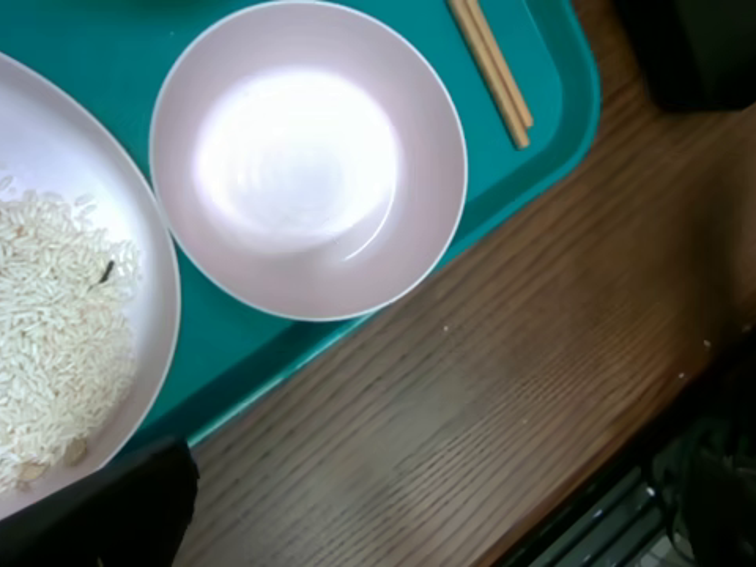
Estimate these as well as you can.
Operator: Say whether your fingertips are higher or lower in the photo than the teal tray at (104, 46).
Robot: The fingertips are lower in the photo.
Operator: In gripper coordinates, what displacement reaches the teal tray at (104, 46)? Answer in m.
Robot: It's 0.135 meters to the left, 0.069 meters up and 0.154 meters forward in the gripper's frame.
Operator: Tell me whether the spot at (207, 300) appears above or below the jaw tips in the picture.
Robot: The spot at (207, 300) appears above the jaw tips in the picture.
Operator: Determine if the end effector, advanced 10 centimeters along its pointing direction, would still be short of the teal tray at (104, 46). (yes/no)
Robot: yes
